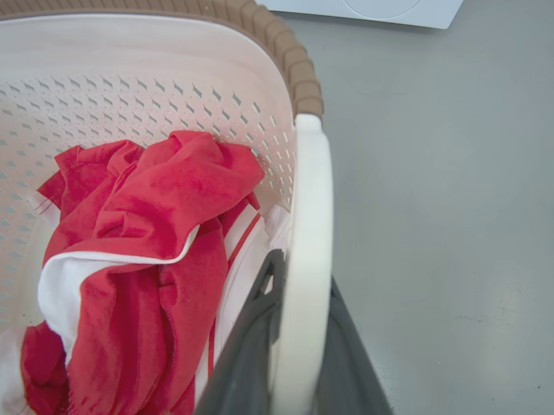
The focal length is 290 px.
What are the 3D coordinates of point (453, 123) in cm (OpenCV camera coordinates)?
(15.2, -7.2, 23.3)

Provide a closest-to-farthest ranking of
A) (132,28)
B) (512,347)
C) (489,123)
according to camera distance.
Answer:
(132,28) → (512,347) → (489,123)

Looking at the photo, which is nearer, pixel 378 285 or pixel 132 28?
pixel 132 28

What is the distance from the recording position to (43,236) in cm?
22.7

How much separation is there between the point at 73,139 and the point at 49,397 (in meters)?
0.161

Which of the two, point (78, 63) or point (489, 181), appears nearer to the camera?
point (78, 63)

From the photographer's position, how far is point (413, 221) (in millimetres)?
209

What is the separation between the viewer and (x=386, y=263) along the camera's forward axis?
20.6cm

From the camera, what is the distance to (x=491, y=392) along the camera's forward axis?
0.174 metres

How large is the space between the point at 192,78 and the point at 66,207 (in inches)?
5.78

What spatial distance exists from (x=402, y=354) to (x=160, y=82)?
0.228 meters

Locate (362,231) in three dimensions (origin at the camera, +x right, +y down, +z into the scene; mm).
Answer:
(67, 19, 216)

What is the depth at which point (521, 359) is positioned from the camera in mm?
174

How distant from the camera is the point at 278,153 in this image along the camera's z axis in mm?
150

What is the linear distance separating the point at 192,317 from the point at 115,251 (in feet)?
0.153

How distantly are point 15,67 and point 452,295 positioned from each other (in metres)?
0.303

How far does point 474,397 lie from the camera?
0.576ft

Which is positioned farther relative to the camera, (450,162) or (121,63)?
(450,162)

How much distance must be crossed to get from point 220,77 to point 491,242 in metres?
0.211

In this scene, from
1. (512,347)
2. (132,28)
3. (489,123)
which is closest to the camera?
(132,28)

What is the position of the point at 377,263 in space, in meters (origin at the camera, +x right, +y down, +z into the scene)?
(0.075, 0.042, 0.208)

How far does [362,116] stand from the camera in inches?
9.92

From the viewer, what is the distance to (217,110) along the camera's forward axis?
0.498 feet
